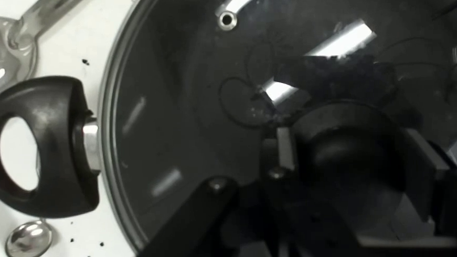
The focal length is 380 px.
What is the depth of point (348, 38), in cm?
21.4
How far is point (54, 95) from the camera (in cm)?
20.8
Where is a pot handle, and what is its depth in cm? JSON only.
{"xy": [45, 100], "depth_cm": 20.7}
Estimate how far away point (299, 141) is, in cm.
17.2
